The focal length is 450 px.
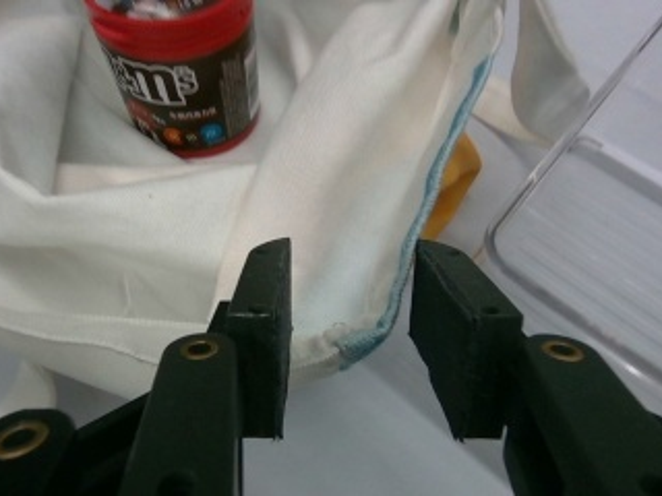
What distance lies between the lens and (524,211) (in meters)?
0.214

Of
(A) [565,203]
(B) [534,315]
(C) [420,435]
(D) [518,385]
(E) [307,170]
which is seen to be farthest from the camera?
(A) [565,203]

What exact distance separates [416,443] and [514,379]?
0.103m

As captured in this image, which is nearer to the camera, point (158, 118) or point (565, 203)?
point (158, 118)

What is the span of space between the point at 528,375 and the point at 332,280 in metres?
0.068

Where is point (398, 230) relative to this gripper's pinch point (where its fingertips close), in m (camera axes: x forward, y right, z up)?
(0.015, 0.014, 0.011)

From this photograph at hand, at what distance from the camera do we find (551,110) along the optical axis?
21.9 centimetres

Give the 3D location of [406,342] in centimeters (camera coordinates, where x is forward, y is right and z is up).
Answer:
(18.1, 3.0, -3.8)

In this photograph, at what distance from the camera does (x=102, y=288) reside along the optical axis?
0.177m

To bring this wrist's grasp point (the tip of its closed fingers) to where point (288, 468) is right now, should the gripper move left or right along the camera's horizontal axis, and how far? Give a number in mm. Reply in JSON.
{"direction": "left", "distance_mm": 19}

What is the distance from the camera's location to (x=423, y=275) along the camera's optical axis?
96 millimetres

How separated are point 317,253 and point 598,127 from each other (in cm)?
19.7

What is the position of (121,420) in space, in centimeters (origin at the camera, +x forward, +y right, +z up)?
(6.3, -3.0, -2.5)

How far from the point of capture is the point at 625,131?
246 millimetres

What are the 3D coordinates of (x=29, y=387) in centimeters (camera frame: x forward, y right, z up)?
(16.0, -11.1, -5.1)

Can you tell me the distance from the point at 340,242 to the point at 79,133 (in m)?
0.151

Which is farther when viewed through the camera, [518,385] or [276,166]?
[276,166]

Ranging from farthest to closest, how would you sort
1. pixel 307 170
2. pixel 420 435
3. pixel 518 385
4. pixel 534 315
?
pixel 534 315
pixel 420 435
pixel 307 170
pixel 518 385

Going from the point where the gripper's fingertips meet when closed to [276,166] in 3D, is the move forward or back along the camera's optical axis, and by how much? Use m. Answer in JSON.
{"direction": "forward", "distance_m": 0.039}

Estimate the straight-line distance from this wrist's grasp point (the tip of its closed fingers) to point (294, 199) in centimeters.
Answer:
4.1

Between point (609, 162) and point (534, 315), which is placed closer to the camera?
point (534, 315)

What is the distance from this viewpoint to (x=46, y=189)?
187 mm

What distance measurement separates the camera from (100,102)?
215 mm

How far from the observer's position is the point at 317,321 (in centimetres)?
12.4

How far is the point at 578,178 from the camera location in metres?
0.227

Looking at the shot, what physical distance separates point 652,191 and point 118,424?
0.843 feet

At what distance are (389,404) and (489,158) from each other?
5.22 inches
